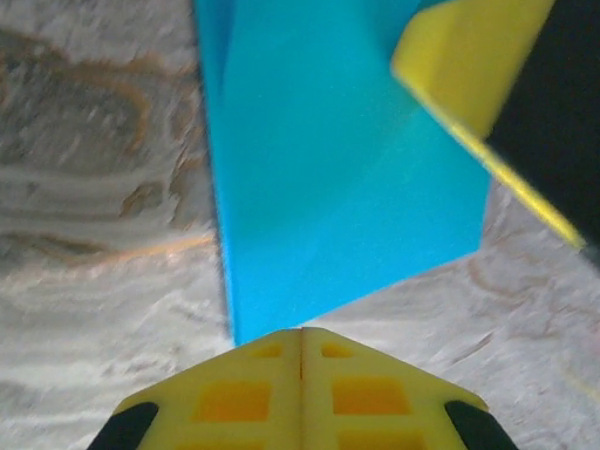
### Is the teal paper seen at (347, 196) right of the gripper or left of it?
right

### What's the approach-axis offset to the teal paper seen at (347, 196) from the fingertips?
approximately 47 millimetres

### Gripper-frame vertical error to the teal paper seen at (347, 196)?
12 millimetres up

